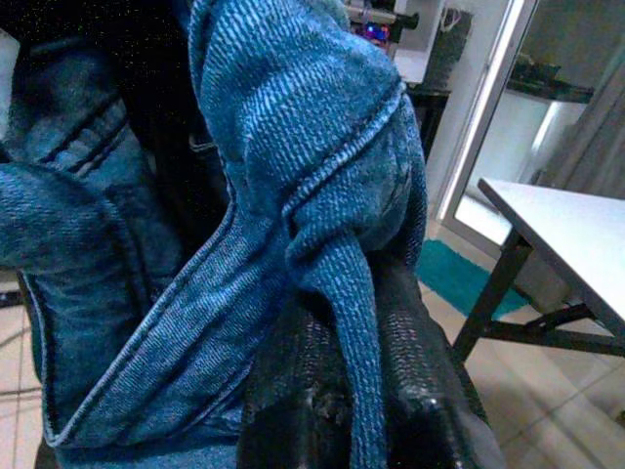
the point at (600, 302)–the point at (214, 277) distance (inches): 16.1
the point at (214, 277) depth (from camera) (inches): 3.9
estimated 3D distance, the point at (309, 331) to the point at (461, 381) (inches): 1.0
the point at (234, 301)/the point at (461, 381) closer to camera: point at (461, 381)
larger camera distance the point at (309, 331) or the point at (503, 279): point at (503, 279)
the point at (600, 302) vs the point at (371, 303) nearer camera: point at (371, 303)
